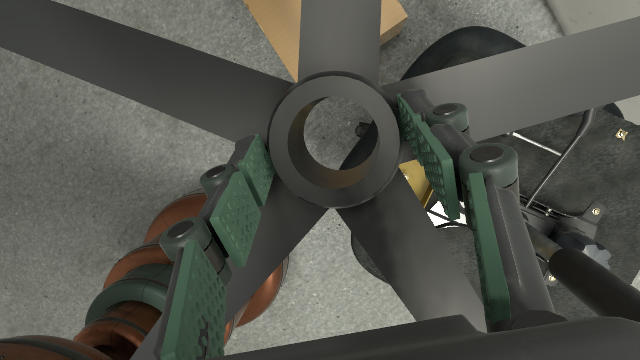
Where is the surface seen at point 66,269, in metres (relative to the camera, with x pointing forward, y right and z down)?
(1.552, -1.096, 0.387)

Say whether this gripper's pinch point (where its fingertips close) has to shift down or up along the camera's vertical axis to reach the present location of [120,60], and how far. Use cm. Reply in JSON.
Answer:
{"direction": "up", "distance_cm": 5.5}

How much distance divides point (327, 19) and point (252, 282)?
0.16 meters

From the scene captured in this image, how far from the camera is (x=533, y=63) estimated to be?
7.04 inches

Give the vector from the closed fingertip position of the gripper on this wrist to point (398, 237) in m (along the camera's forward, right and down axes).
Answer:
(0.036, 0.039, 0.046)

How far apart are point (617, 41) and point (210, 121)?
209 millimetres

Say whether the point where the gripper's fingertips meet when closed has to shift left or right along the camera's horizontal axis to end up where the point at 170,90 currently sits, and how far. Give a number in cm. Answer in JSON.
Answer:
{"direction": "left", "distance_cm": 9.0}

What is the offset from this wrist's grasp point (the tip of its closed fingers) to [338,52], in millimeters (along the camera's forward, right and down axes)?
(19, 4, -54)

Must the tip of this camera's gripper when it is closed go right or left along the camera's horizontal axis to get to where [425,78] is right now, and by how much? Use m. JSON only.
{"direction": "right", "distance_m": 0.048}

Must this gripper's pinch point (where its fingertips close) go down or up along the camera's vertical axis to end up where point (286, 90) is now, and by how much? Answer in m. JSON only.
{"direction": "up", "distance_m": 0.034}

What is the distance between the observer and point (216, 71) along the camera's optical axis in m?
0.20

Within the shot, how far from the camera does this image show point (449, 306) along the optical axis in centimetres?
21.2

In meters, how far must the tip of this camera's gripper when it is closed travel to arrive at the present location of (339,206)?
0.03

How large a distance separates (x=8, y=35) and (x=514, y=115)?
28.1 cm

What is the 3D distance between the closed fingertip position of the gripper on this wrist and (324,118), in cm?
113.8

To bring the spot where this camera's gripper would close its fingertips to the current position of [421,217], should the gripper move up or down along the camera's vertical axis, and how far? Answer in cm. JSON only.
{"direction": "down", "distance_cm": 3.4}

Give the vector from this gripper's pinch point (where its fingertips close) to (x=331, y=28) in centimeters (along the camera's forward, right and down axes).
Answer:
(1.6, 0.0, -6.5)

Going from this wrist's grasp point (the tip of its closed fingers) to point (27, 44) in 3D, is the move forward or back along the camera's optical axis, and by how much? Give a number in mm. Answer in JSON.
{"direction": "forward", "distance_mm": 34}

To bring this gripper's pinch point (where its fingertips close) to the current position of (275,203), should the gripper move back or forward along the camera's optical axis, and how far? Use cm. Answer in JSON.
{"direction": "forward", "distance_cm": 3.9}

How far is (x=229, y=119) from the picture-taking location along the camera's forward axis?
201 millimetres
